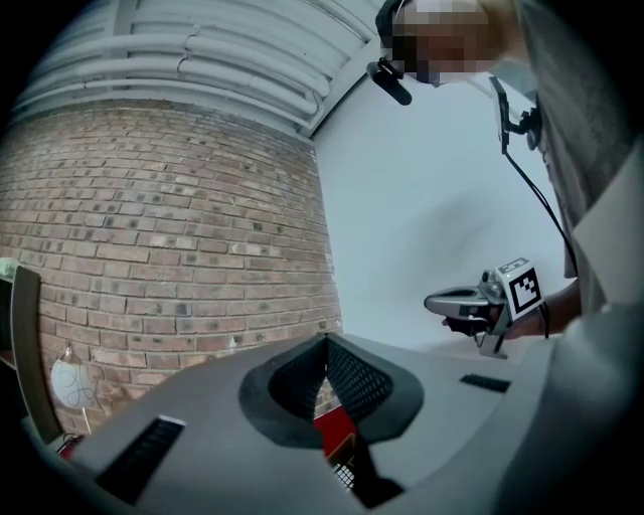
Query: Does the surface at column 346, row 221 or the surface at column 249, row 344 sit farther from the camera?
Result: surface at column 346, row 221
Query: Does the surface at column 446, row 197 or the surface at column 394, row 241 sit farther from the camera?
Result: surface at column 394, row 241
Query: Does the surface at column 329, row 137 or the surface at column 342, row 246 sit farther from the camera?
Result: surface at column 329, row 137
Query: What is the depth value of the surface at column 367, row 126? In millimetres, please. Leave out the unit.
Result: 738
